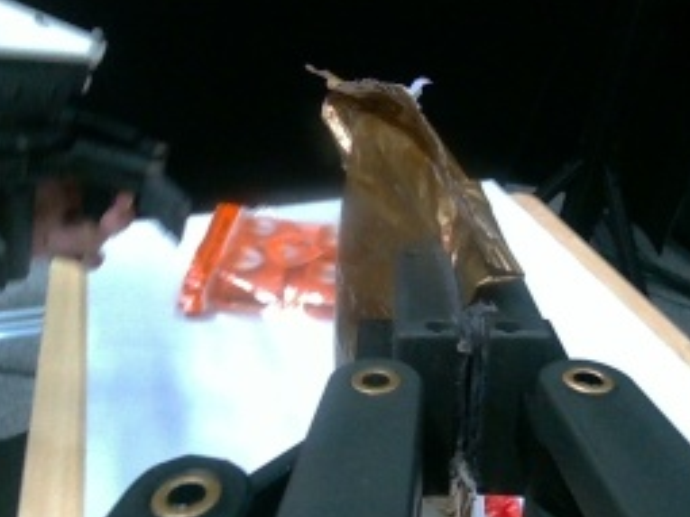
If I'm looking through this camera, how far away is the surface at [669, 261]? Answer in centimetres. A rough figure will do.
~162cm.

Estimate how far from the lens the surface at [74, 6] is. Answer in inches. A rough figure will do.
~44in.

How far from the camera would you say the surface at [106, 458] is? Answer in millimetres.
~421mm.

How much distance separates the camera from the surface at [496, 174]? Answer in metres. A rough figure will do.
~1.64m.

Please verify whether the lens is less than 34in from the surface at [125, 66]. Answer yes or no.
No.

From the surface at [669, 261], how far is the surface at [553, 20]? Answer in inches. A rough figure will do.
~30in.

